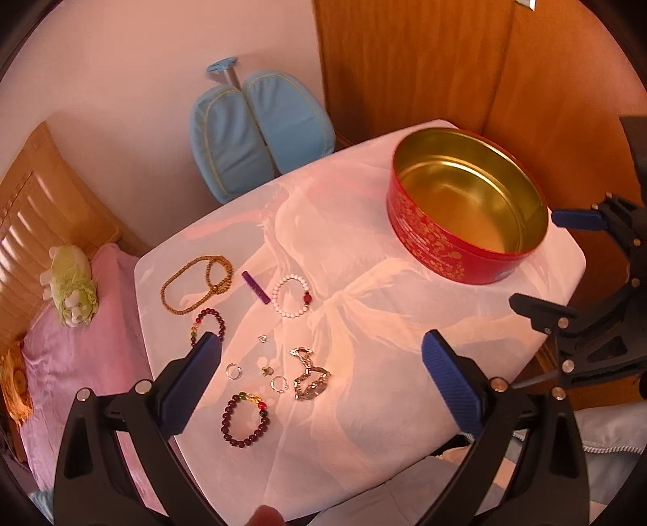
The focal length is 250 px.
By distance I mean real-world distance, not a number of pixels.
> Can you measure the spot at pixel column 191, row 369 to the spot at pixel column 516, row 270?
My estimate is 43.1 cm.
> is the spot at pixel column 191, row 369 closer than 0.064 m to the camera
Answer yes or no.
No.
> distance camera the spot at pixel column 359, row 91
Depth: 73.8 cm.
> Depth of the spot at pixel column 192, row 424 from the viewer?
Its depth is about 24.0 cm.
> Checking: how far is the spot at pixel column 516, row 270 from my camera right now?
About 30.6 cm from the camera.
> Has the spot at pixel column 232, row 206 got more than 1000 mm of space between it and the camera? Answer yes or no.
No.
